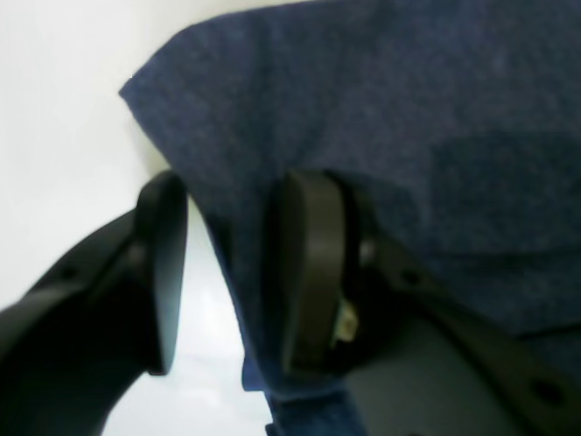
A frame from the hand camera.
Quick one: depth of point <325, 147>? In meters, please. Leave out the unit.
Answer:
0.133
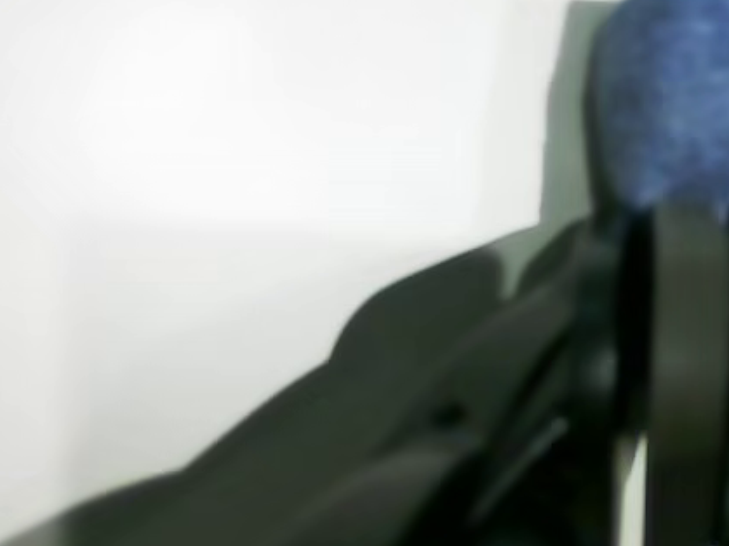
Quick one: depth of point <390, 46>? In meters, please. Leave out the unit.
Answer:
0.125
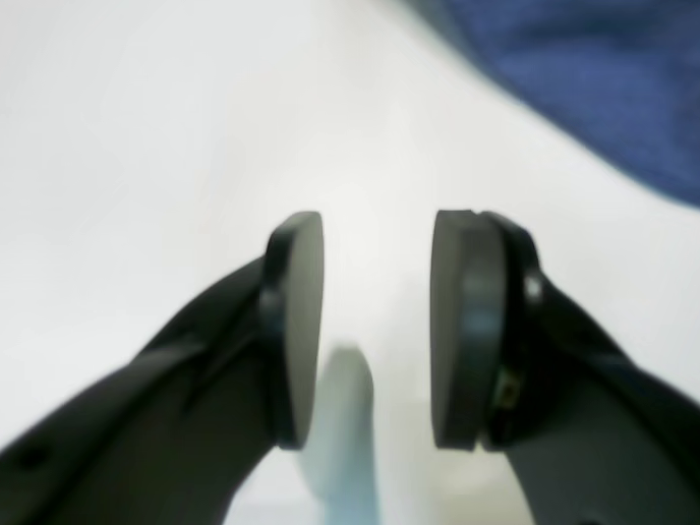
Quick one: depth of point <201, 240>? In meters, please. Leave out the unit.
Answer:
0.197
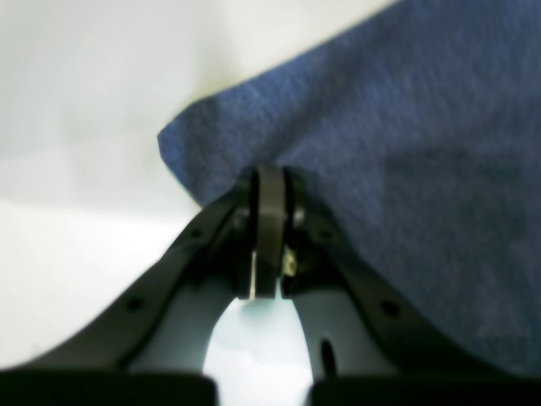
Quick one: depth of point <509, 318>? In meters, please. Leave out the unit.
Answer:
0.124
